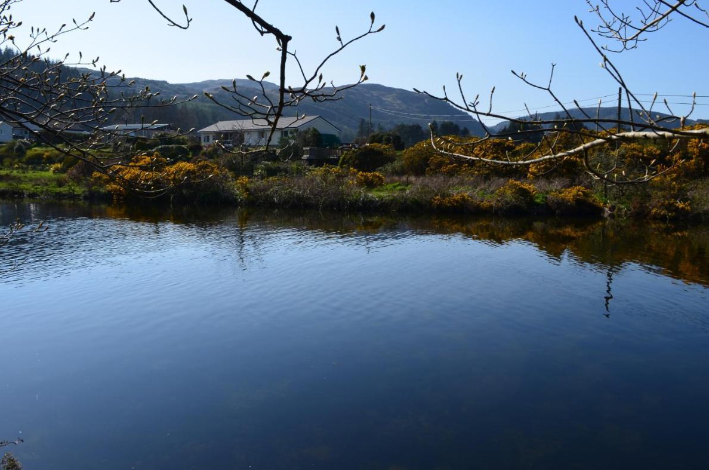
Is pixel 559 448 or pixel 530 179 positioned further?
pixel 530 179

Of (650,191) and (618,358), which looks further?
(650,191)

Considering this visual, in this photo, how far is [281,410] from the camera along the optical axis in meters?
8.20

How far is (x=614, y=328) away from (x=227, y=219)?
66.5 ft

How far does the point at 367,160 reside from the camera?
131ft

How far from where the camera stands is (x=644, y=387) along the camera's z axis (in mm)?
8874

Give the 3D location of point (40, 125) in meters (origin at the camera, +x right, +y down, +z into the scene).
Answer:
(-2.06, -0.72, 3.67)

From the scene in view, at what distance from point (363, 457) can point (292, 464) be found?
34.6 inches

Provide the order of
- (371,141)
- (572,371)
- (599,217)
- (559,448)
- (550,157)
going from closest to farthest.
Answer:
(550,157), (559,448), (572,371), (599,217), (371,141)

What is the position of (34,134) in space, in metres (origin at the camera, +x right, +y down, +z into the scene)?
(-2.03, -0.64, 3.55)

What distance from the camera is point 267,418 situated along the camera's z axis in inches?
314

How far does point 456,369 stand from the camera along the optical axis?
953 centimetres

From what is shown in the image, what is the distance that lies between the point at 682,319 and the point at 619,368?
369cm

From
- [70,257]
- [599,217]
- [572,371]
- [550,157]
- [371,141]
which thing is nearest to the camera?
[550,157]

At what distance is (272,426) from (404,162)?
3172 cm

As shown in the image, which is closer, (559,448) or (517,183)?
(559,448)

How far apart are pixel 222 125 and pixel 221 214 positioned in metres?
40.6

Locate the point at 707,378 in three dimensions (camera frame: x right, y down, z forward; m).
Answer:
(5.89, 2.40, 9.23)

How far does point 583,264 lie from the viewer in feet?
57.5

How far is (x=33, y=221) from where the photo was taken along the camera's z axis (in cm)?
2592

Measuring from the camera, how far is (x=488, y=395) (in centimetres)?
862

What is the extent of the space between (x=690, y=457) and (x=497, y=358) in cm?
348

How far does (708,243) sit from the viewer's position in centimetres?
2135
